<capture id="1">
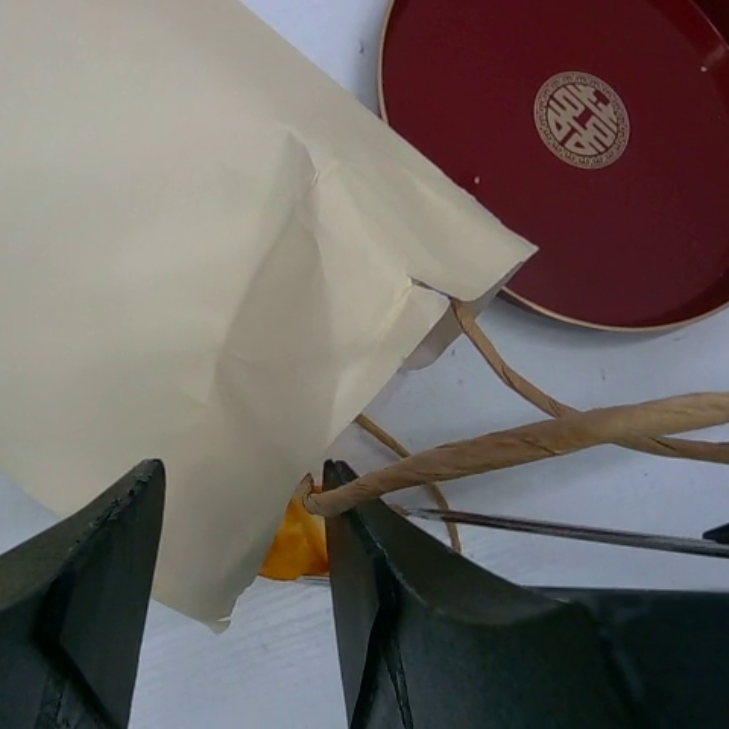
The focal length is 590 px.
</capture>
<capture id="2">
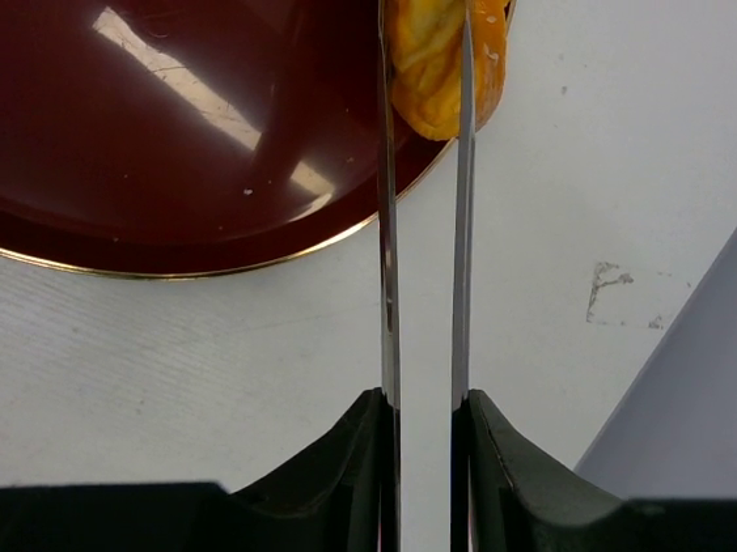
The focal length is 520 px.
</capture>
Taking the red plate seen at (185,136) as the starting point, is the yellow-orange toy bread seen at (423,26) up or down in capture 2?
up

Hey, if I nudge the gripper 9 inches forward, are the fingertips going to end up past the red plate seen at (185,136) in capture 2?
yes

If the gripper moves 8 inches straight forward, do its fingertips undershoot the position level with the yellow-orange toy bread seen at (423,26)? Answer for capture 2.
no

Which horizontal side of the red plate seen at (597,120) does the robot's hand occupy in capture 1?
left

